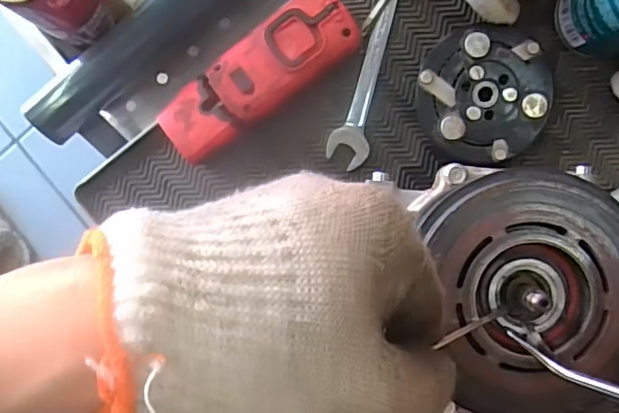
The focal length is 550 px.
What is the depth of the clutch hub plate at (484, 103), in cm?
41.5
